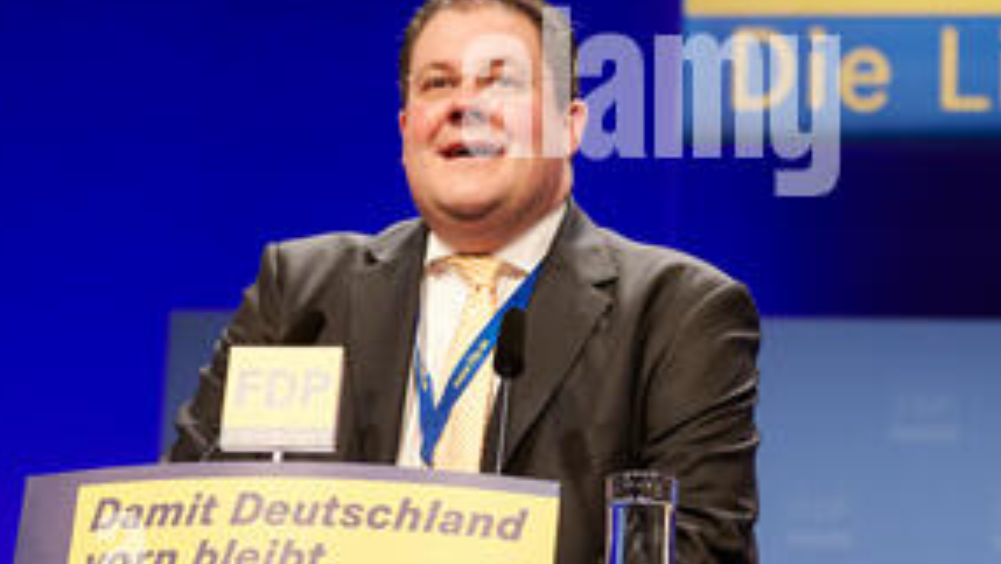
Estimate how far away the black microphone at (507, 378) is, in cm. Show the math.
Opposite edges: (510, 307), (500, 474)
True size across the view ~ 19.1 cm
Apparent size = sqrt((510 - 500)**2 + (474 - 307)**2) = 167 px
Focal length ~ 2120 px
Depth = focal length * true size / apparent size = 2120 * 19.1 / 167 = 242.5 cm
